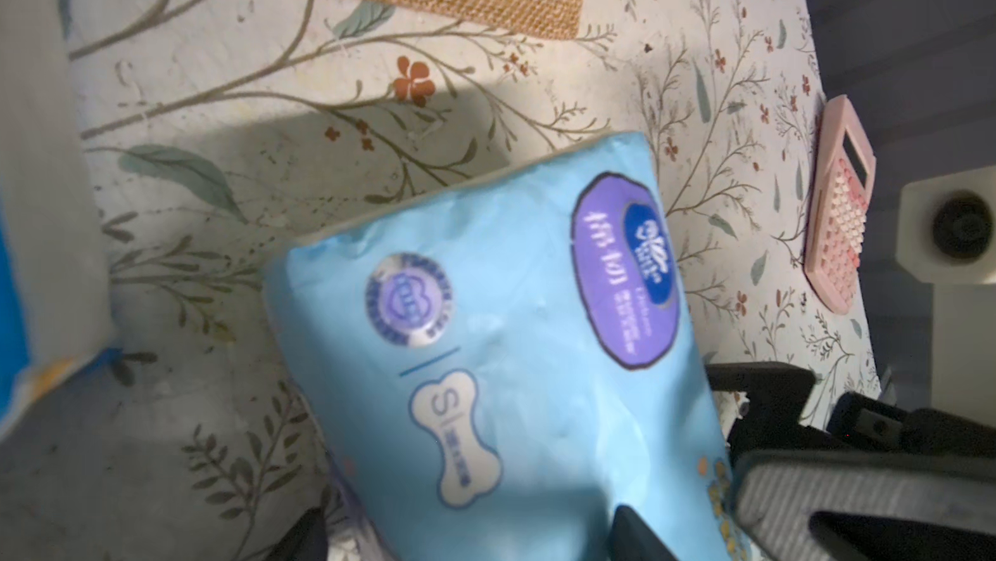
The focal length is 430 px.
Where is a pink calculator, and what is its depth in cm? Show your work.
Pixel: (844, 178)
Edge pixels: (826, 305), (853, 109)
Size in pixels = sqrt((853 - 826)^2 + (305 - 109)^2) = 198 px
Actual size: about 15.8 cm
Distance = focal length * actual size / size in pixels = 430 * 15.8 / 198 = 34.3 cm
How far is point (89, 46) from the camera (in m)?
0.09
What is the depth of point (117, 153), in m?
0.10
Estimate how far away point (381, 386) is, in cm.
6.9
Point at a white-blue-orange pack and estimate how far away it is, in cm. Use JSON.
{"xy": [481, 323], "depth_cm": 7.5}
